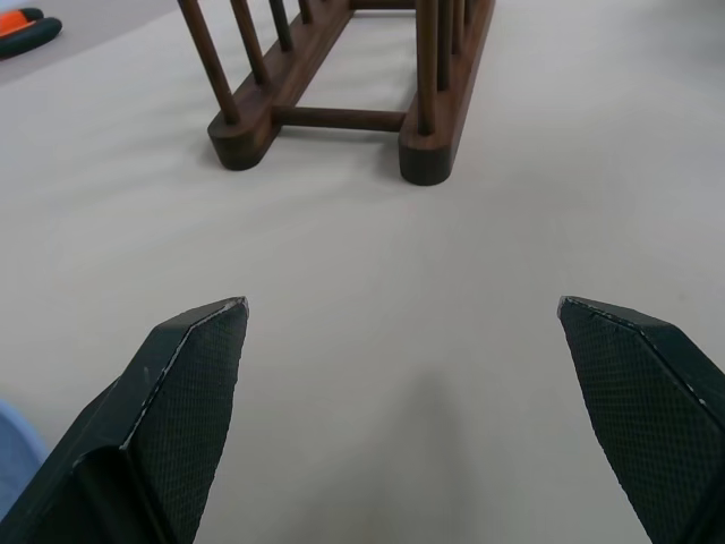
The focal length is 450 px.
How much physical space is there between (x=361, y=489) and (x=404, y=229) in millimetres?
98

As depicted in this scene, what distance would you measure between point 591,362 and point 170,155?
0.22 meters

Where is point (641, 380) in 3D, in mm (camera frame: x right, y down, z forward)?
(46, 17, 73)

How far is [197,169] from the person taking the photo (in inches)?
8.62

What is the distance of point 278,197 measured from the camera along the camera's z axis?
7.79 inches

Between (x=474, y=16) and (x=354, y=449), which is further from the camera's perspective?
(x=474, y=16)

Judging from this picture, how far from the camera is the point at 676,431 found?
0.213ft

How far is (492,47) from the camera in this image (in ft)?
0.89

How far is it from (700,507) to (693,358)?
0.02 meters

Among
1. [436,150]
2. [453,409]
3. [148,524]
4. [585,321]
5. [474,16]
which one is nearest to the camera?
[148,524]

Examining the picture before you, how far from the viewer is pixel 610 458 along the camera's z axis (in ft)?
0.27

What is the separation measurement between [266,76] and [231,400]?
203 mm

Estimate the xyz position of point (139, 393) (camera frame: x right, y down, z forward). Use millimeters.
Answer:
(-31, 17, 62)

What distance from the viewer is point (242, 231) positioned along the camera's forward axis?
18.5cm

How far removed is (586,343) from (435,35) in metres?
0.13

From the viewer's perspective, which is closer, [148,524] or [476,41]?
[148,524]

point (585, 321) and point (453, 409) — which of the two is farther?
point (453, 409)

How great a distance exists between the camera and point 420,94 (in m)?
0.18

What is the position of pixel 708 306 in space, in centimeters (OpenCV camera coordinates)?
(10.9, 1.0, 13.9)

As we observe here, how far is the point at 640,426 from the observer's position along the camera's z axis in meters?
0.07

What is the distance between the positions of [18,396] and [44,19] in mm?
375

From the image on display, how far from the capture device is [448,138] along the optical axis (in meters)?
0.18

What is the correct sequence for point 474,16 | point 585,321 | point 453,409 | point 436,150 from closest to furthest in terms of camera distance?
point 585,321 < point 453,409 < point 436,150 < point 474,16
